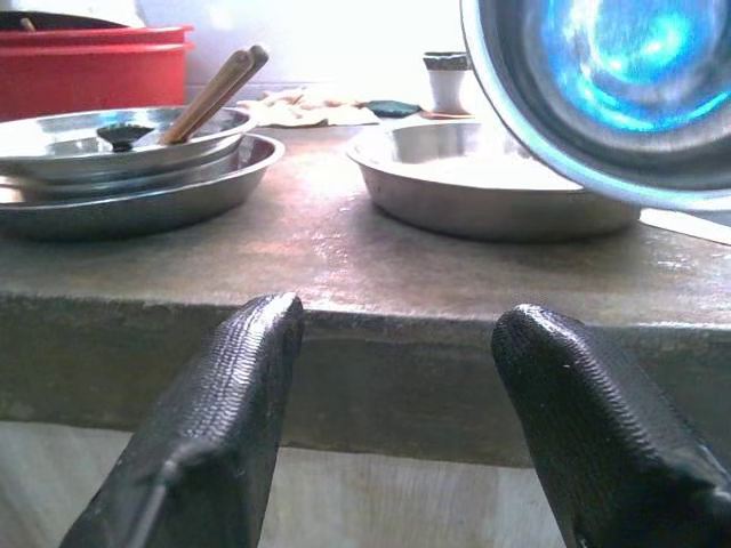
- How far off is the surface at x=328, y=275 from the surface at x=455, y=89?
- 42.5 cm
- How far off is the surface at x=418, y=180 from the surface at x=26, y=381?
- 20.2 cm
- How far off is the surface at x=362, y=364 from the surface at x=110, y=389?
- 11.7 cm
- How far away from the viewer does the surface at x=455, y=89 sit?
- 54.7 cm
